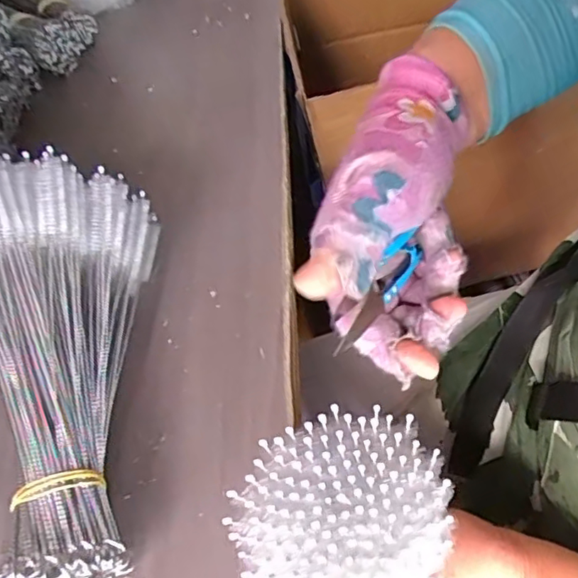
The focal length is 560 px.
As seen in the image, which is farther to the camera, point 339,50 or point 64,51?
point 339,50

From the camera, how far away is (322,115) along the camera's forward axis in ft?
1.932

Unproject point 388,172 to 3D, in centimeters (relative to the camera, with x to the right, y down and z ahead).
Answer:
(4.4, -4.8, 23.0)

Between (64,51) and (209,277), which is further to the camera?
(64,51)

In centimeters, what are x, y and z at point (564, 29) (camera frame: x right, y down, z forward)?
(15.4, -14.4, 28.8)

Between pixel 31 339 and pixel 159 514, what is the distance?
0.368 ft

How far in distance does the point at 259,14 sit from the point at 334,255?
0.550 m

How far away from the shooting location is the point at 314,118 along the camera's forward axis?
0.590 metres

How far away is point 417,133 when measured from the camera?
240 millimetres

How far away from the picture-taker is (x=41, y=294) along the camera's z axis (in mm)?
349

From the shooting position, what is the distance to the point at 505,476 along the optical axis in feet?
1.243

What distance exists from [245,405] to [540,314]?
214 millimetres

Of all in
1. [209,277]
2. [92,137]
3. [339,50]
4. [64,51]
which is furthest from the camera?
[339,50]

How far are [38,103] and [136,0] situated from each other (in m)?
0.205

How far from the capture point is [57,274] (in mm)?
358

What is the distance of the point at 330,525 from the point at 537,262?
0.740 metres

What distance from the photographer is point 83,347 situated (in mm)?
337

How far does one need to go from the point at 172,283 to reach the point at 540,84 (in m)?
0.272

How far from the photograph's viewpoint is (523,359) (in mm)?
381

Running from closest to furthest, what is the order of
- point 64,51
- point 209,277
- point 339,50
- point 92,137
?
point 209,277
point 92,137
point 64,51
point 339,50

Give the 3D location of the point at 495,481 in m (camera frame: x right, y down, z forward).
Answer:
(0.155, 0.143, 0.385)

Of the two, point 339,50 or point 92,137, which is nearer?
point 92,137

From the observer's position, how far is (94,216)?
377 millimetres
